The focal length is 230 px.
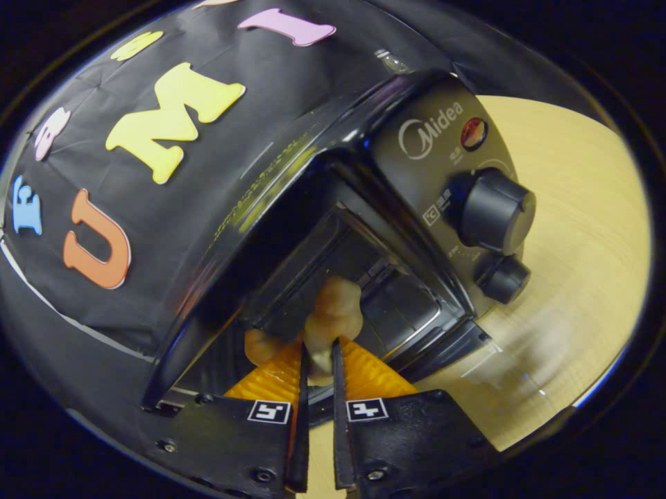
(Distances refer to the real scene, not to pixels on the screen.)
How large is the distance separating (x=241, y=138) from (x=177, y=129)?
0.187 metres

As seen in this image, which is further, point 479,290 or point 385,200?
point 479,290

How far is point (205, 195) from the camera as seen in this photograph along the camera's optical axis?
18.51 inches

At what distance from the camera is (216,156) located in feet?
1.446

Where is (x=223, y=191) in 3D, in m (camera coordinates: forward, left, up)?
(0.482, 0.267, 0.164)

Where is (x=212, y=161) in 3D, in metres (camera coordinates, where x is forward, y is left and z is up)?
(0.443, 0.288, 0.247)

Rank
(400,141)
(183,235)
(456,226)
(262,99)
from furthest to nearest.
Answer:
(183,235), (262,99), (456,226), (400,141)

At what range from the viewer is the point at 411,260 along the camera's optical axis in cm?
10.8

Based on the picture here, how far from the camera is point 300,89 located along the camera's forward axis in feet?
1.364

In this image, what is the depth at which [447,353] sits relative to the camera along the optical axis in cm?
16.0

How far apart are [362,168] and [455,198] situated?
0.047 meters

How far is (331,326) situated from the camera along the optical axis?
13.0 cm

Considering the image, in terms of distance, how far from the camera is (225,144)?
43.5 centimetres

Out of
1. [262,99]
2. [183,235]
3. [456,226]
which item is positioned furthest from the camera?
[183,235]

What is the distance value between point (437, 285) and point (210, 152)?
21.92 inches

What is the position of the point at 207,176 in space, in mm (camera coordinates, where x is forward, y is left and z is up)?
(454, 304, 207)

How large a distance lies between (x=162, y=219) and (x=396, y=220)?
595 mm

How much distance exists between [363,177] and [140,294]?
2.224 ft

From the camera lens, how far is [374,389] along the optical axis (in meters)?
0.079

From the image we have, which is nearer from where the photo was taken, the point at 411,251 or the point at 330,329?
the point at 411,251

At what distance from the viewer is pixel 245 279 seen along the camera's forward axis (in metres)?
0.077

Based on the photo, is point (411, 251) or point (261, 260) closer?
point (261, 260)

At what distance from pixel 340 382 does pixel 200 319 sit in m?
0.070
